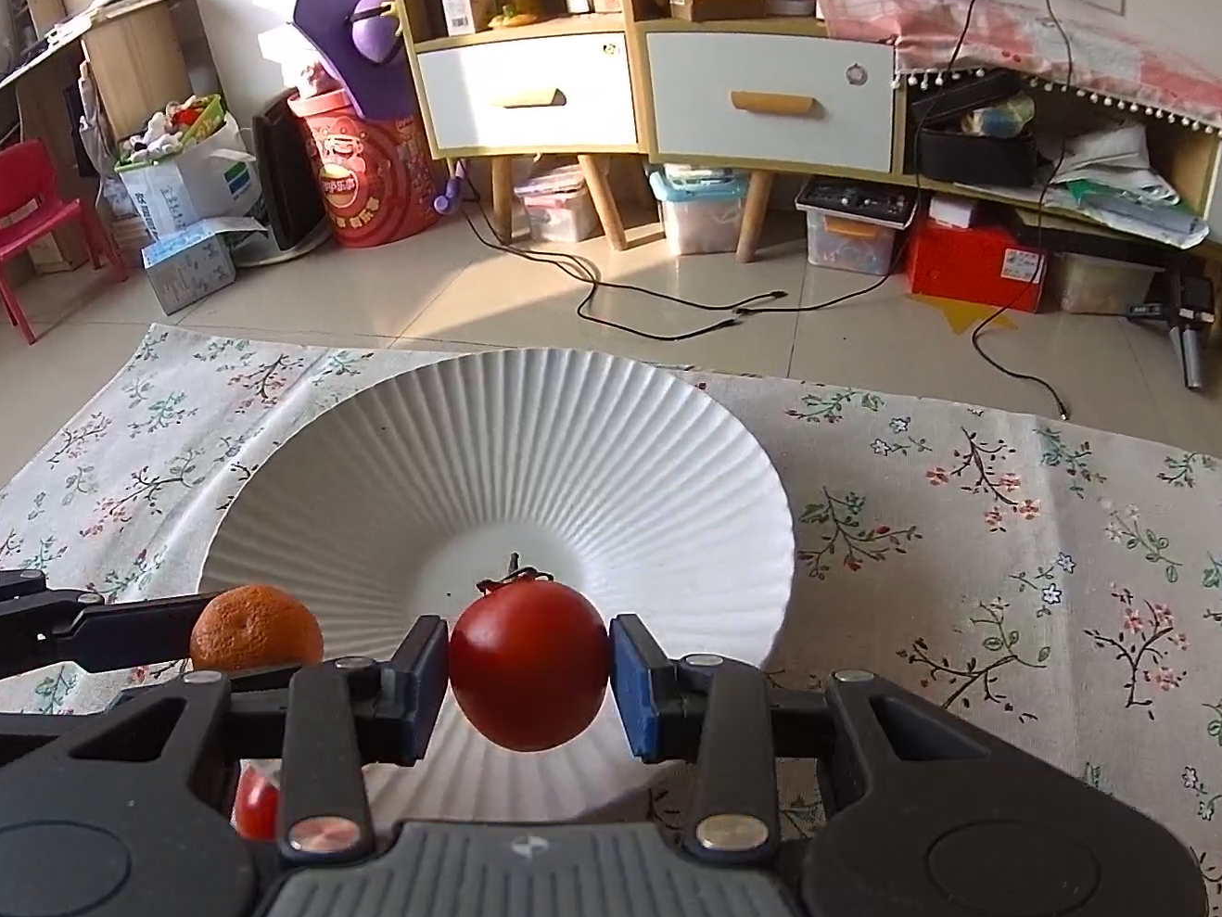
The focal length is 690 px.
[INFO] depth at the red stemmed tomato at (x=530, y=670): 0.136 m.
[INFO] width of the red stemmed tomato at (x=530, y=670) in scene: 0.036 m.
